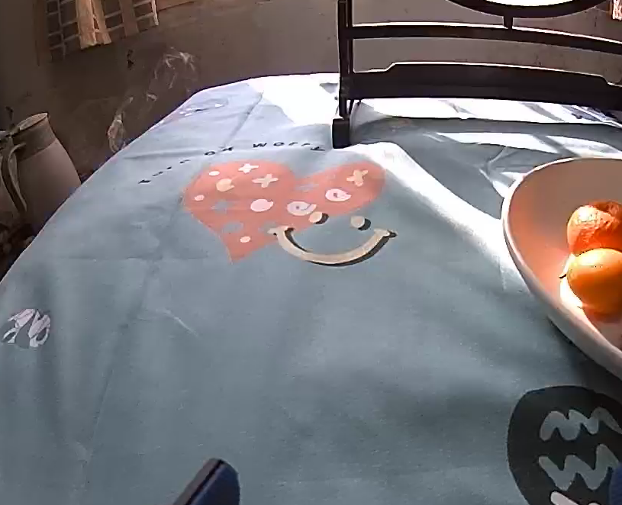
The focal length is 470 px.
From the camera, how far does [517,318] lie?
23.0cm

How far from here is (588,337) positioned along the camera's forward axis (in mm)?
169

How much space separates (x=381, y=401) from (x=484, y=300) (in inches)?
3.48

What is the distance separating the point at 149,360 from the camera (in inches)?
9.36

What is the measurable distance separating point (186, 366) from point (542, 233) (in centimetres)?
22.3

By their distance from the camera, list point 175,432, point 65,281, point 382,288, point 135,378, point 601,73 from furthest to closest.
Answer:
point 601,73
point 65,281
point 382,288
point 135,378
point 175,432

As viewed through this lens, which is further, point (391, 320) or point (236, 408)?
point (391, 320)

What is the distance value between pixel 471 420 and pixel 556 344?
0.067 m

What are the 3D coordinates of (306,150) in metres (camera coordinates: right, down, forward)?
(-0.007, -0.095, 0.434)

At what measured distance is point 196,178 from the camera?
390 millimetres

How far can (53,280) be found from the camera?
0.996 feet

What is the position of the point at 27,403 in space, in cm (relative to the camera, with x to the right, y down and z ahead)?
(-16.8, 7.5, 22.3)

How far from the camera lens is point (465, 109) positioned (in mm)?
508

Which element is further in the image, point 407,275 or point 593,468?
point 407,275

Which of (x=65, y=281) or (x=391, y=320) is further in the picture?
(x=65, y=281)

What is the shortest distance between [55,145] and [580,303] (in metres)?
0.959

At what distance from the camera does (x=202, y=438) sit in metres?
0.197

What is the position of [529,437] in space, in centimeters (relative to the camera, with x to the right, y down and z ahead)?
(9.1, 7.8, 17.1)

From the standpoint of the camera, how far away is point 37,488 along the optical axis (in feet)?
0.599

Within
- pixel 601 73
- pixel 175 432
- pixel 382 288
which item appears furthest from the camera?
pixel 601 73

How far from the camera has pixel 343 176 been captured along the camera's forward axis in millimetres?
380

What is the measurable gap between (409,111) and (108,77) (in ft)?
3.212

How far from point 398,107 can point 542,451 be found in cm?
43.9
